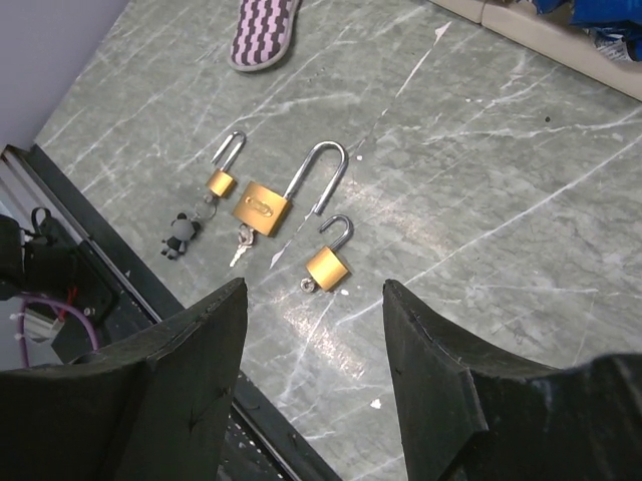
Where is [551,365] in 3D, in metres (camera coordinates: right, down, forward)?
(0.180, 0.102, 0.316)

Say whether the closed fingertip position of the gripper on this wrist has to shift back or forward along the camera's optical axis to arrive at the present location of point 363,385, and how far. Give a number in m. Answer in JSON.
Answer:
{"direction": "forward", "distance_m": 0.217}

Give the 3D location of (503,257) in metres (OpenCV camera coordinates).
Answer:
(0.155, 0.016, 0.348)

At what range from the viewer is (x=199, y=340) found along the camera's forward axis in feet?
0.309

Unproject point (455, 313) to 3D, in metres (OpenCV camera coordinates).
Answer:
(0.114, 0.067, 0.351)

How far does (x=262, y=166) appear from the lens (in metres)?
0.464

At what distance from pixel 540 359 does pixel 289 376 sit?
0.749 ft

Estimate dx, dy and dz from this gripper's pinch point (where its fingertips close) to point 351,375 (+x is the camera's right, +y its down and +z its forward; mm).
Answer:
(27, 111, 223)

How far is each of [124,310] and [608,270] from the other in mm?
515

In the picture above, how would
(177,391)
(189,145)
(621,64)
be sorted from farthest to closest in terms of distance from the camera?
1. (189,145)
2. (621,64)
3. (177,391)

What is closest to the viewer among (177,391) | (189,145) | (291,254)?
(177,391)

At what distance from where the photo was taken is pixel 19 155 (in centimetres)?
65.8

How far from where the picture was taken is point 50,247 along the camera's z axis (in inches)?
19.95

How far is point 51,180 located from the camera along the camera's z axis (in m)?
0.609

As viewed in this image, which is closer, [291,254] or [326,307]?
[326,307]

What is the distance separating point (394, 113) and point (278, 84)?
6.21 inches

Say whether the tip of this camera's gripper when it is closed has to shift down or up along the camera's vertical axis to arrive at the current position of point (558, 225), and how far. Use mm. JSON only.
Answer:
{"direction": "up", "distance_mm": 29}

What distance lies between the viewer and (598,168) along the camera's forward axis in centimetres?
33.6

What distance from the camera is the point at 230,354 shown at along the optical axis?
0.123 metres

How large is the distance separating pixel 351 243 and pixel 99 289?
33.8cm

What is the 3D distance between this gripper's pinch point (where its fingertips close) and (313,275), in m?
0.246

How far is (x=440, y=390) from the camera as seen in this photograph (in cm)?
7.3

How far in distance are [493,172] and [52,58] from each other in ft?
2.279

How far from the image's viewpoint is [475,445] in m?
0.061

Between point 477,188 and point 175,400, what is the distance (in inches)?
13.56

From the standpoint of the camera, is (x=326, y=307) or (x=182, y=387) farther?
(x=326, y=307)
